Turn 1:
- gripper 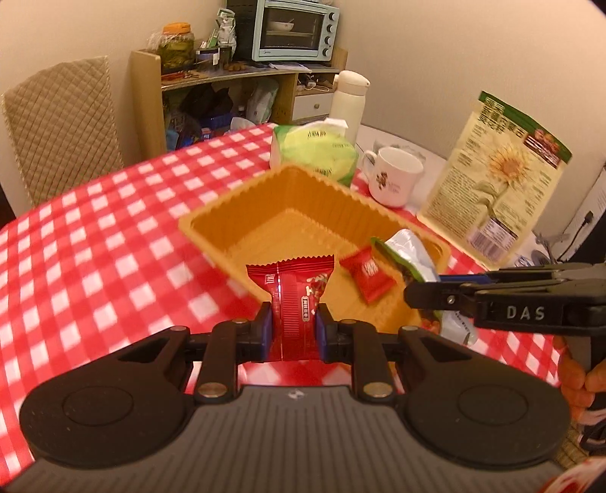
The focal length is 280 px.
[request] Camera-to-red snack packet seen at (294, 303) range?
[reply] approximately 146 mm
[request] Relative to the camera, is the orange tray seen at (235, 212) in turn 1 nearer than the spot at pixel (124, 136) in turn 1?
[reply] yep
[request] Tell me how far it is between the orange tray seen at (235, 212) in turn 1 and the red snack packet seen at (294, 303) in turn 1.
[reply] approximately 241 mm
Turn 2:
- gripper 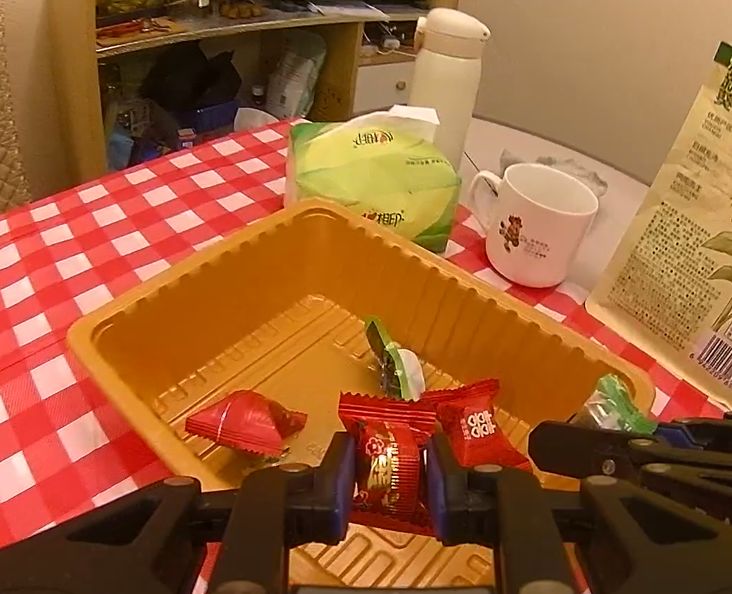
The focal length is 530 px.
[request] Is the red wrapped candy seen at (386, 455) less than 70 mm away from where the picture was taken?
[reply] nope
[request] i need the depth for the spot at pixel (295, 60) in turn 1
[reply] approximately 1120 mm
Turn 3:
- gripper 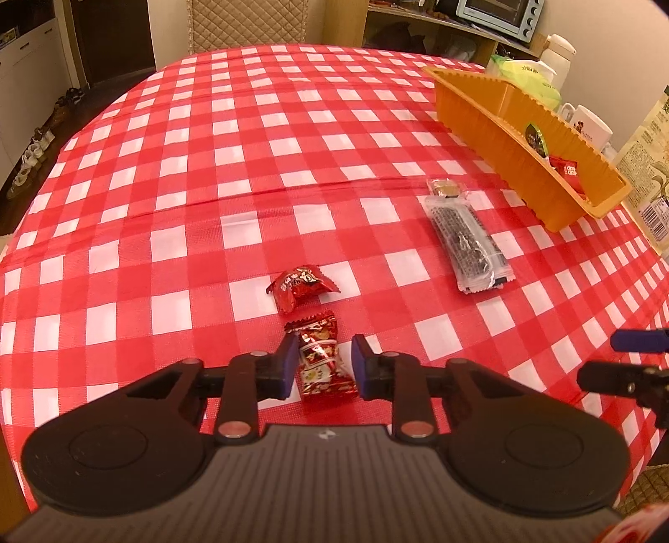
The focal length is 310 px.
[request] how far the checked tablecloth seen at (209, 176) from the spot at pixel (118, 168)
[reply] approximately 111 mm
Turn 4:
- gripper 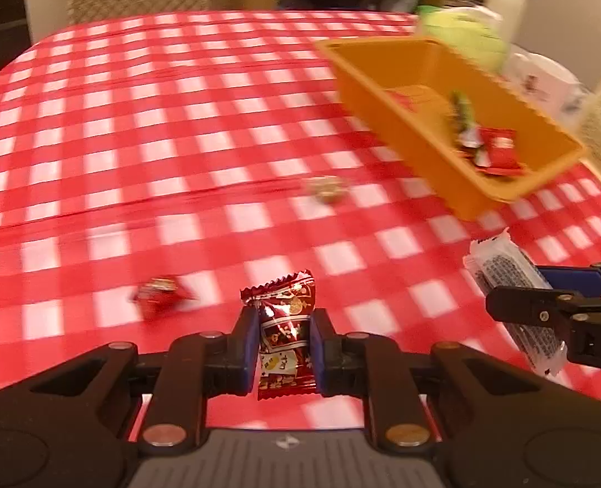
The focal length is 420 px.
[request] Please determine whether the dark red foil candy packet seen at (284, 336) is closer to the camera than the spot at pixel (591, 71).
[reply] yep
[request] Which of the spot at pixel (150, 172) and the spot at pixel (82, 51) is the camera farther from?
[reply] the spot at pixel (82, 51)
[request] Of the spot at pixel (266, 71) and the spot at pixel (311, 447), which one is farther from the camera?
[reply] the spot at pixel (266, 71)
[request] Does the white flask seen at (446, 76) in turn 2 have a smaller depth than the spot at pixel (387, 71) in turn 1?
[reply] yep
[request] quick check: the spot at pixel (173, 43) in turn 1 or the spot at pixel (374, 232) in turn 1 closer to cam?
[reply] the spot at pixel (374, 232) in turn 1
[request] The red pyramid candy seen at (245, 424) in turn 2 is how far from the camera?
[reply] approximately 255 mm
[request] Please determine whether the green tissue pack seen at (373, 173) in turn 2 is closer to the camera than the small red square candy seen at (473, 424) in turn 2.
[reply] nope
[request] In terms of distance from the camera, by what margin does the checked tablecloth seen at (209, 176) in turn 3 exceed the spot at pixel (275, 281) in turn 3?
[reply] approximately 64 mm
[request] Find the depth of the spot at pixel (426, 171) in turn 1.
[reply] approximately 617 mm
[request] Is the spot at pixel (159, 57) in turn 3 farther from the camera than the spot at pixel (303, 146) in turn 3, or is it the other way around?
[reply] the spot at pixel (159, 57) in turn 3
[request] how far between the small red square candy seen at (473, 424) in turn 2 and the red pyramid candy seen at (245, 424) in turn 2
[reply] approximately 127 mm
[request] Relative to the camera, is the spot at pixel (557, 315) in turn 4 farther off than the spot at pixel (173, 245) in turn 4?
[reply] nope
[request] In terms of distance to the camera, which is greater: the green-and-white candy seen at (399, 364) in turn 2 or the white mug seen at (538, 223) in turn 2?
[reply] the white mug
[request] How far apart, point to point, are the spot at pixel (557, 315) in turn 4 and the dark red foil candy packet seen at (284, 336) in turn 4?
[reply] approximately 121 mm
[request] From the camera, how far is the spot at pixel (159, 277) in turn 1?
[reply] approximately 323 mm
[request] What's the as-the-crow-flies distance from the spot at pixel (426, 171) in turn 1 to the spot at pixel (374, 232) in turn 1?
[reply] approximately 350 mm
